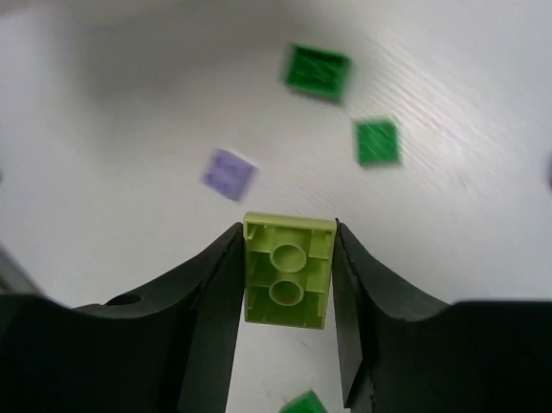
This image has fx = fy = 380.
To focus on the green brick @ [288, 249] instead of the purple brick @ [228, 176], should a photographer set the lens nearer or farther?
Nearer.
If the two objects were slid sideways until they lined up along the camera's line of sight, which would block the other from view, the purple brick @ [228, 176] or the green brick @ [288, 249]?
The green brick.
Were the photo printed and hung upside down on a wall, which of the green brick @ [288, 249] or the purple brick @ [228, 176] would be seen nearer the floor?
The purple brick.
